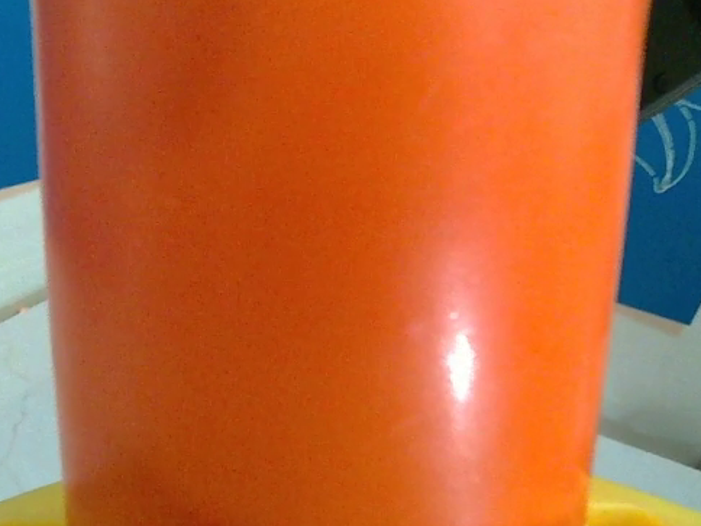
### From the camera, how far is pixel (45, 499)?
around 6.9 cm

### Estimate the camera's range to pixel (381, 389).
around 4.7 cm

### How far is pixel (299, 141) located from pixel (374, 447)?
around 2.6 cm

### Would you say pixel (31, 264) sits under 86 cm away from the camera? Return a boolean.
true

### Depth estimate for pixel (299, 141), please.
around 4.4 cm

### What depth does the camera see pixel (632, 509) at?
around 7.1 cm

